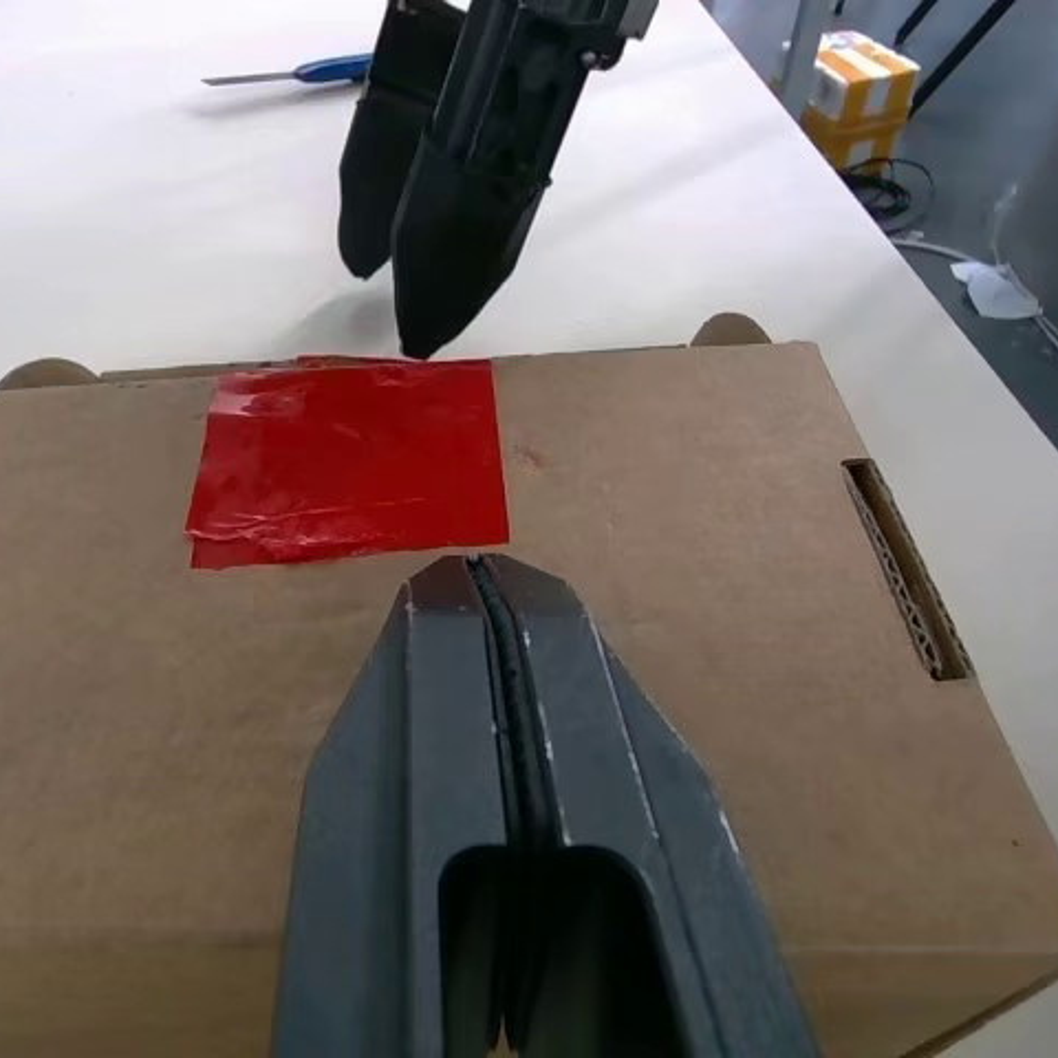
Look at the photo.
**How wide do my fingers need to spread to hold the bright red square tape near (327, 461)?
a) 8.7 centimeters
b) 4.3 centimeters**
b

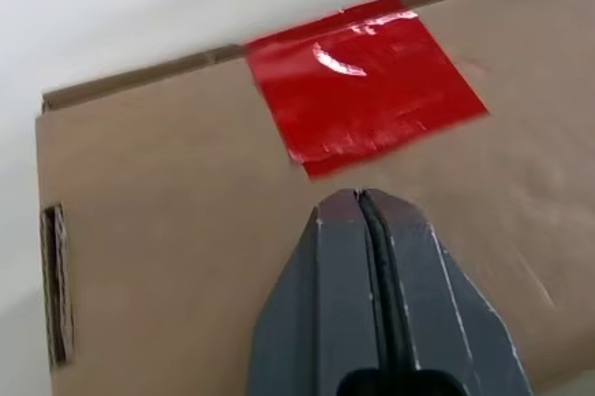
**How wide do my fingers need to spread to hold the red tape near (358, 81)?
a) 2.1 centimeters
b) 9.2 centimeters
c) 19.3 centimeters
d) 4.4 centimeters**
d

